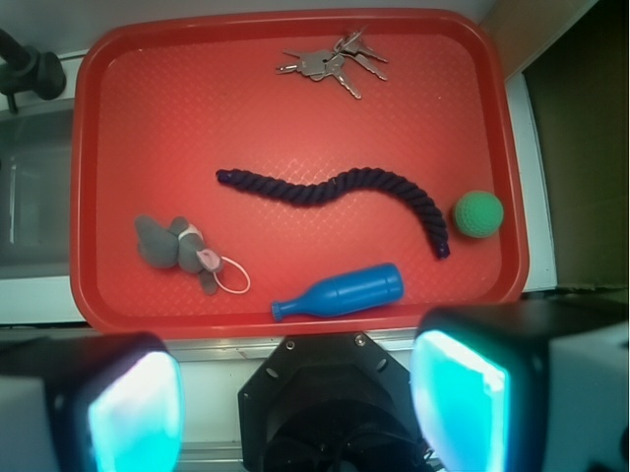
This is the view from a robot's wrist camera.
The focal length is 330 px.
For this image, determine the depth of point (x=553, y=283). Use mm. 342
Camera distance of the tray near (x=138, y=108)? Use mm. 344
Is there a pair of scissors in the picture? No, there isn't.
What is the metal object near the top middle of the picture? A bunch of keys.
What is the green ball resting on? A red tray.
